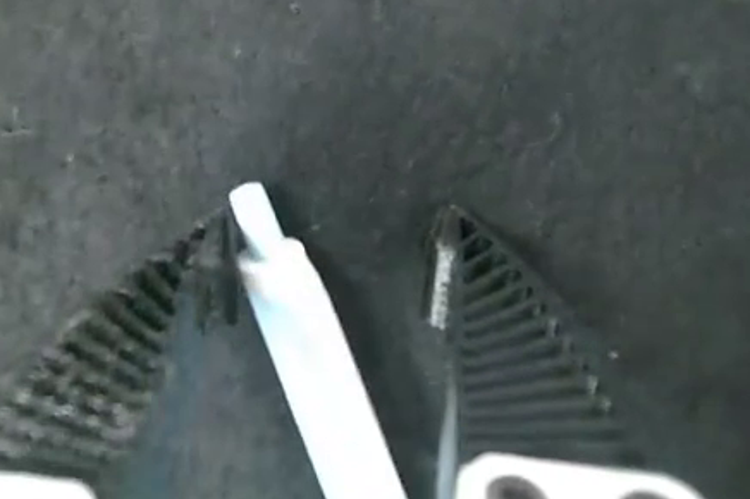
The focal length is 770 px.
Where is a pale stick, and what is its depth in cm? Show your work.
Location: (312, 396)
Edge pixels: (283, 387), (353, 360)
Size in pixels = sqrt((353 - 283)^2 + (387 - 360)^2) = 75 px
Real size: about 1.2 cm
Depth = focal length * real size / size in pixels = 770 * 1.2 / 75 = 12.3 cm
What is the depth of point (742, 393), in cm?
12.5
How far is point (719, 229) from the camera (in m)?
0.122
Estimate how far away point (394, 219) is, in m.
0.125
